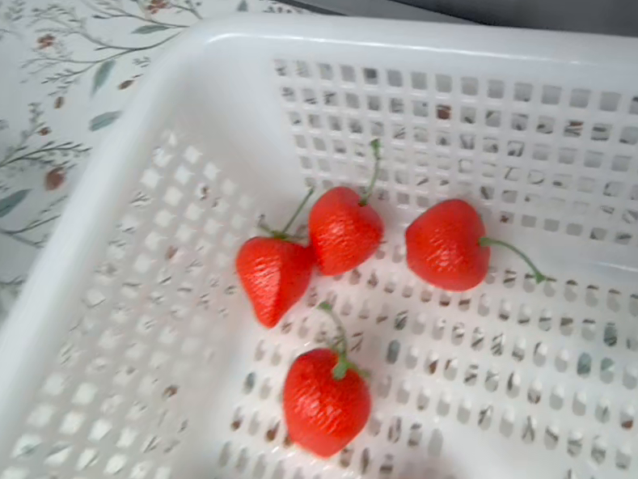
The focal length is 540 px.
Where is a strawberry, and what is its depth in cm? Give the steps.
Location: (344, 221)
Edges: (310, 209), (370, 206)
Size in pixels = √((370 - 310)² + (209 - 206)²) = 60 px
Actual size ≈ 3.0 cm
Depth = focal length × actual size / size in pixels = 540 × 3.0 / 60 = 27.0 cm
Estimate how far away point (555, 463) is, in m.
0.233
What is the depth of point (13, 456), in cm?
19.0
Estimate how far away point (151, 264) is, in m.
0.234
